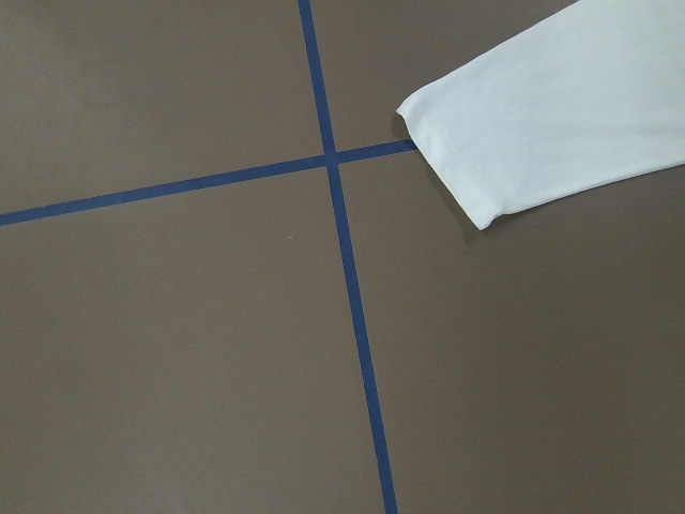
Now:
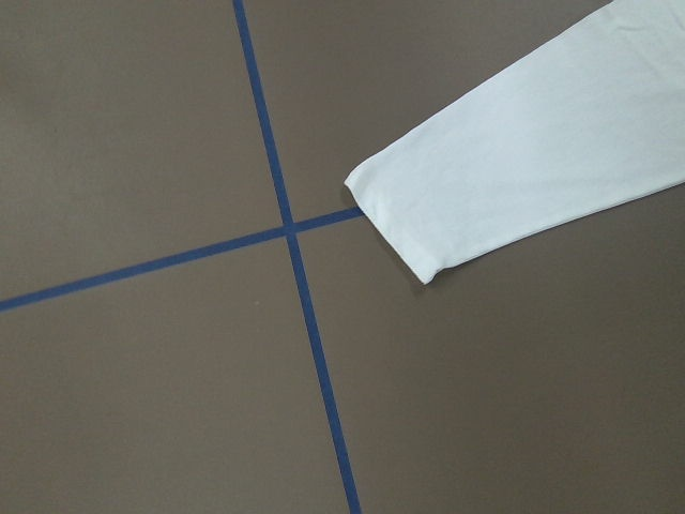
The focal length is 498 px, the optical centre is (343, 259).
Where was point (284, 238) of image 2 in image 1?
[324, 168]
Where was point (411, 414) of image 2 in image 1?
[452, 372]
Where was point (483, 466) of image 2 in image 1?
[527, 432]
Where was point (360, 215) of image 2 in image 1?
[412, 149]
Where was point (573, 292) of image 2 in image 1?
[642, 252]
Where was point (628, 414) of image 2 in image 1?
out of view
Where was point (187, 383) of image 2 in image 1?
[207, 321]
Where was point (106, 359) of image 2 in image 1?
[117, 288]
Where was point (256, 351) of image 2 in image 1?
[285, 291]
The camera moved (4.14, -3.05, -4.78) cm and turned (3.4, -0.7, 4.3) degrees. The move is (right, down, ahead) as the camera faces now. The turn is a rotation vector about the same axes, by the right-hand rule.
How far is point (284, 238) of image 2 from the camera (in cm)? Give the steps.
Same point in image 1: (324, 168)
Lens distortion: small
Corrected for the turn = (324, 168) rotated by (-3.4, 0.7, -4.3) degrees = (325, 200)
Shift in x = 325 − 284 = 41 px
Pixels from centre = 325 − 343 = -18 px
Depth = (focal length × move right − pixels from centre × move ahead) ÷ shift = (498 × 4.14 − (-18) × (-4.78)) ÷ 41 = (2061.72 − 86.04) ÷ 41 = 1975.68 ÷ 41 = 48.2 cm
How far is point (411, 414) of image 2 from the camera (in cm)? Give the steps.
Same point in image 1: (452, 372)
Lens distortion: small
Corrected for the turn = (452, 372) rotated by (-3.4, 0.7, -4.3) degrees = (470, 395)
Shift in x = 470 − 411 = 59 px
Pixels from centre = 470 − 343 = 127 px
Depth = (focal length × move right − pixels from centre × move ahead) ÷ shift = (498 × 4.14 − 127 × (-4.78)) ÷ 59 = (2061.72 − (-607.06)) ÷ 59 = 2668.78 ÷ 59 = 45.2 cm
